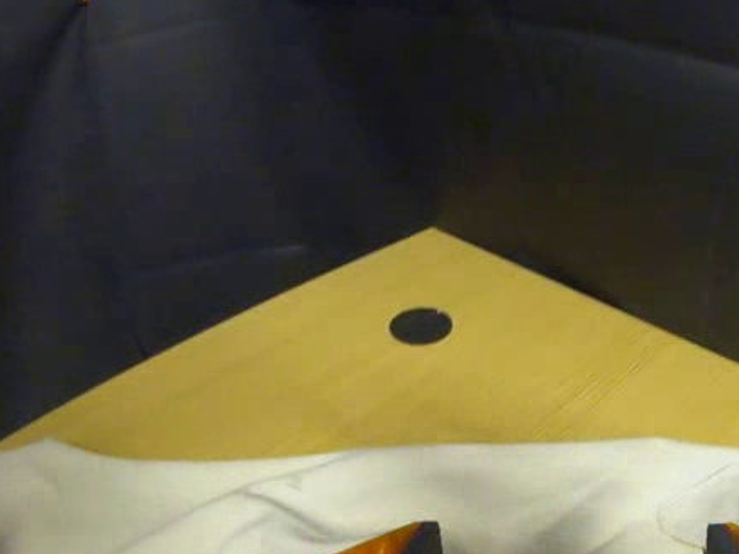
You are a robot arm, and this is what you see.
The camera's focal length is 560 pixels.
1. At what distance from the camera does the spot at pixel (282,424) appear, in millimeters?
409
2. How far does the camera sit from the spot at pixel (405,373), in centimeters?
42.8
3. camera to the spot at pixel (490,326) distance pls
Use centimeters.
45.1
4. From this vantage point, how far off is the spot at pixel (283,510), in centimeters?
31.5
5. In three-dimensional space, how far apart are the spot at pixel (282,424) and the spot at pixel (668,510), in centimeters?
28.8
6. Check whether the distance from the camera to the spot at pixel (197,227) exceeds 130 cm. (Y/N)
N
